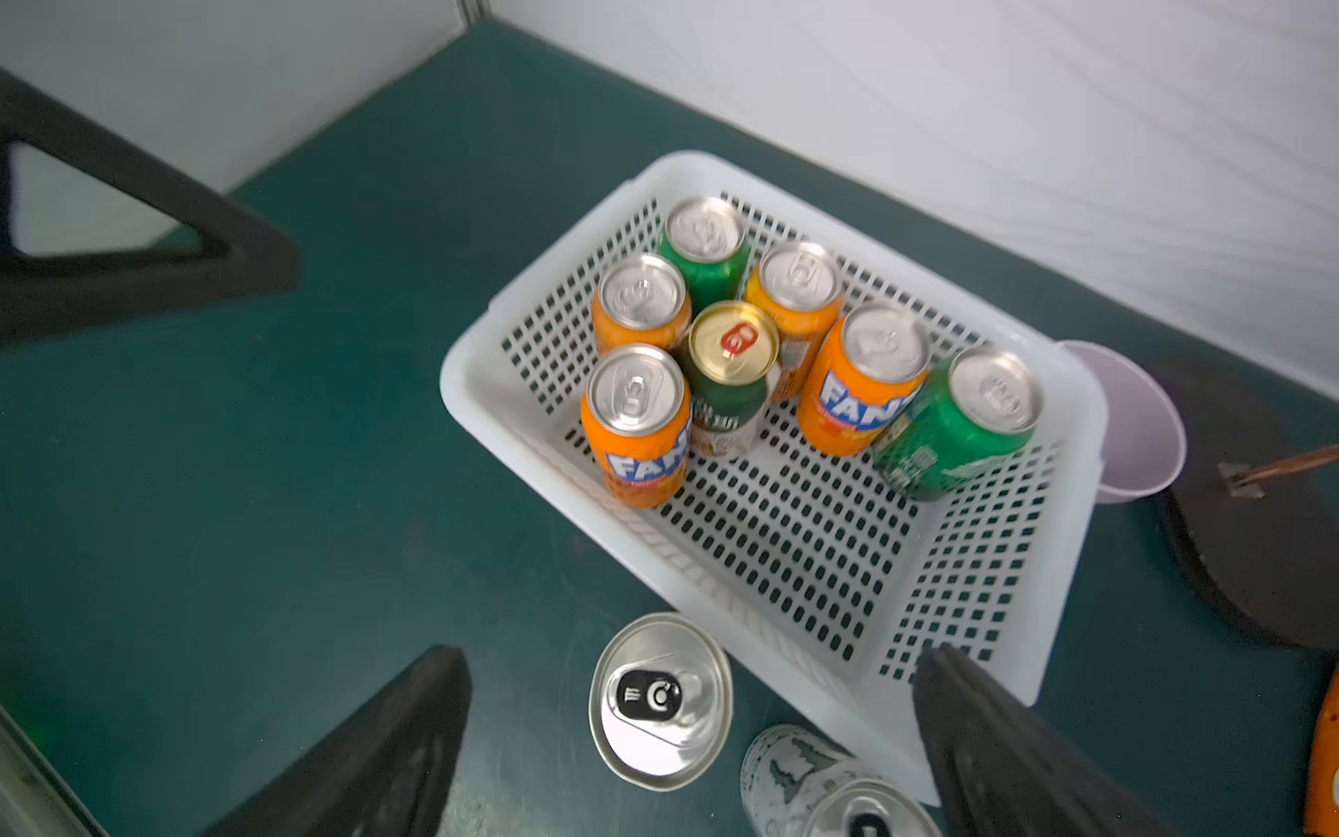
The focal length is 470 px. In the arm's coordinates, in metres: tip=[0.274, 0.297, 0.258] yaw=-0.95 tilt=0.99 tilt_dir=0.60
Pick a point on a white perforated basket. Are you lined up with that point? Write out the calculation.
White perforated basket: pixel (830, 577)
Where the gripper would land if lowered vertically: (673, 689)
Offset right in the image ≈ 0.116 m
Offset up in the image ≈ 0.071 m
Image right, in the arm's axes = (cos(yaw), sin(yaw)) = (cos(-0.95), sin(-0.95)) = (0.582, -0.813)
Image up, in the arm's axes = (-sin(yaw), cos(yaw)) = (0.813, 0.582)
Move = offset right · image right + offset up · image up = 0.116 · (0.582, -0.813) + 0.071 · (0.813, 0.582) = (0.125, -0.053) m
Goal = tip + move = (0.274, 0.297) + (0.125, -0.053) = (0.399, 0.244) m
Distance to move = √(0.125² + (-0.053)²) = 0.136 m
Lined up (within 0.02 m)? 0.136 ≥ 0.02, so no
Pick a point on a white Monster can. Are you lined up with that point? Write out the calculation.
White Monster can: pixel (811, 792)
Where the gripper would land if lowered vertically: (673, 689)
Offset right in the image ≈ 0.053 m
Offset up in the image ≈ -0.031 m
Image right, in the arm's axes = (cos(yaw), sin(yaw)) = (cos(-0.95), sin(-0.95)) = (0.582, -0.813)
Image up, in the arm's axes = (-sin(yaw), cos(yaw)) = (0.813, 0.582)
Move = offset right · image right + offset up · image up = 0.053 · (0.582, -0.813) + (-0.031) · (0.813, 0.582) = (0.006, -0.061) m
Goal = tip + move = (0.274, 0.297) + (0.006, -0.061) = (0.280, 0.236) m
Distance to move = √(0.006² + (-0.061)²) = 0.061 m
Lined up (within 0.02 m)? 0.061 ≥ 0.02, so no
